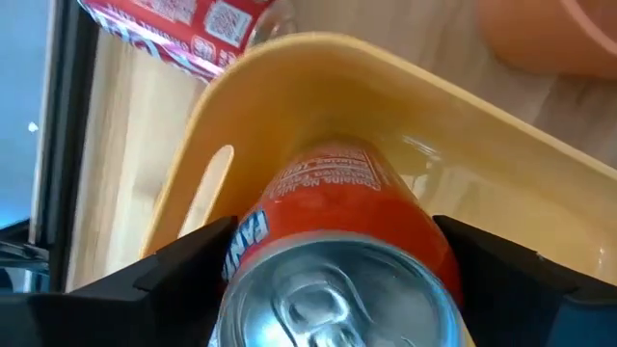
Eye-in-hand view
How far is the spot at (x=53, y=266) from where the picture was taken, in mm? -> 276
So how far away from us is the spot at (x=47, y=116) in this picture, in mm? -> 246
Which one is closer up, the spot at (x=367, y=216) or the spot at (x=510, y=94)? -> spot at (x=367, y=216)
